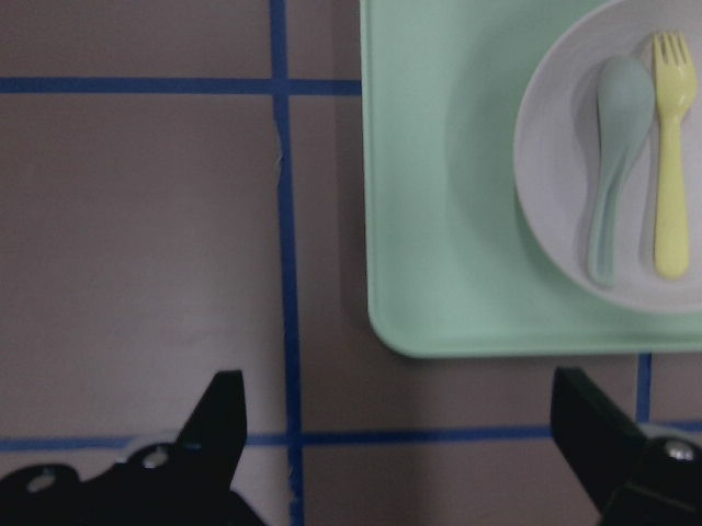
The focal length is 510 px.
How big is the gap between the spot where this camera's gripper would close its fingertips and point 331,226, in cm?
18.7

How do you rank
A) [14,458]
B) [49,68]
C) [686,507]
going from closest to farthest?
[686,507] < [49,68] < [14,458]

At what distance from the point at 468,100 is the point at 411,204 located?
0.075 m

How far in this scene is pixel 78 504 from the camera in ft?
0.310

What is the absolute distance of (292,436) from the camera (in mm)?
345

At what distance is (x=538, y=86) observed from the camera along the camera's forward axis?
304 mm

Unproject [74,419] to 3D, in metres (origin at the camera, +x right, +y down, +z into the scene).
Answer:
(-0.189, 0.104, 0.337)

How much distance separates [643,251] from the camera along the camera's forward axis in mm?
343

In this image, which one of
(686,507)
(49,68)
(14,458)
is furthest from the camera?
(14,458)

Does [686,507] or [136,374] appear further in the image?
[136,374]

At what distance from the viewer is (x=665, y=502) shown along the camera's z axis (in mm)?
83

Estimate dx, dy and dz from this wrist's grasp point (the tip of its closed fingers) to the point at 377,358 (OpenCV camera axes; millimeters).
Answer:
(1, 27, 183)

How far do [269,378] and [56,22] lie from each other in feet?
0.853

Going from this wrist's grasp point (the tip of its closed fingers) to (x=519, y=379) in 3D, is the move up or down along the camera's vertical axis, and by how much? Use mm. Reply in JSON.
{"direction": "down", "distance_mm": 42}

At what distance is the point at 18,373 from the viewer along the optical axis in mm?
333

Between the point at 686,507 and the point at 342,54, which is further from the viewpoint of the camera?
the point at 342,54

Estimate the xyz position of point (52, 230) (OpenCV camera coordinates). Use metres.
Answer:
(-0.196, -0.020, 0.325)

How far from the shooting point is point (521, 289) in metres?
0.341

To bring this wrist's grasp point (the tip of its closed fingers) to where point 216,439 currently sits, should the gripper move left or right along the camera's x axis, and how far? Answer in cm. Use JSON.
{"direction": "left", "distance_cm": 4.4}

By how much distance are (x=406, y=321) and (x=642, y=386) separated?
171 mm

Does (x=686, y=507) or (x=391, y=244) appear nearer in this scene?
(x=686, y=507)

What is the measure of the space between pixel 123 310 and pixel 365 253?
6.36 inches

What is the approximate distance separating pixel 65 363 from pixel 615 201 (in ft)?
1.228

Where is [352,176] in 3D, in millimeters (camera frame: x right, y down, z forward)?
(-5, -55, 331)

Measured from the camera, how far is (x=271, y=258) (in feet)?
1.094

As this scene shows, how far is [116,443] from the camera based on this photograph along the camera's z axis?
340 mm

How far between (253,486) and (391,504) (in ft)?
0.310
